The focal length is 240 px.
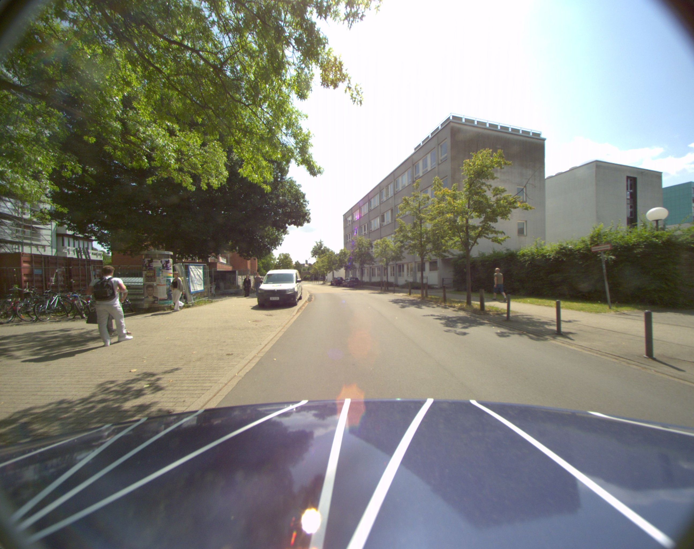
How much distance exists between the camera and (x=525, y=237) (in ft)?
82.8

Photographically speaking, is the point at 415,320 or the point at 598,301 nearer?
the point at 415,320

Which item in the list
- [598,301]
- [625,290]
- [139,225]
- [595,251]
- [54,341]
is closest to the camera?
[54,341]

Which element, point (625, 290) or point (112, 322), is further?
point (625, 290)

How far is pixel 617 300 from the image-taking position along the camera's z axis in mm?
10569

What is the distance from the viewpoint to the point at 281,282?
13.4 meters

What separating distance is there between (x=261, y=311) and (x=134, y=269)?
34.9m

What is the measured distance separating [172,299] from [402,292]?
1634 cm

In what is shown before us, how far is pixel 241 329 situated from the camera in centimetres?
771

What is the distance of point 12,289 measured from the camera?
10088 mm

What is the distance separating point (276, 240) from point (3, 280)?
800 inches

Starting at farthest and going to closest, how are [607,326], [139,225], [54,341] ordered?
1. [139,225]
2. [607,326]
3. [54,341]

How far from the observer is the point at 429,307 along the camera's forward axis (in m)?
11.6

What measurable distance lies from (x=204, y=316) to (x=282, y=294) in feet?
10.3

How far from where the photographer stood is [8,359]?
4.92 m

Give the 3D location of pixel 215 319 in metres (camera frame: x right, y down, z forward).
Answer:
(-4.96, 1.59, 9.10)

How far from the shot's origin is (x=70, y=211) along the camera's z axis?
16.8m

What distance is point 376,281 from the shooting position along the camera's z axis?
35.5 metres

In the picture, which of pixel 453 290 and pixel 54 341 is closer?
pixel 54 341

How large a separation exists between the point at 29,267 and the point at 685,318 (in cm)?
2466

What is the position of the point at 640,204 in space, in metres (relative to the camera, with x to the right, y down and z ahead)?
(39.13, -9.73, 32.61)

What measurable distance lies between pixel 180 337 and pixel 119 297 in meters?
1.87

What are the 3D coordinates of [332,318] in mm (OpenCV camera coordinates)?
(-600, 1580, 9396)
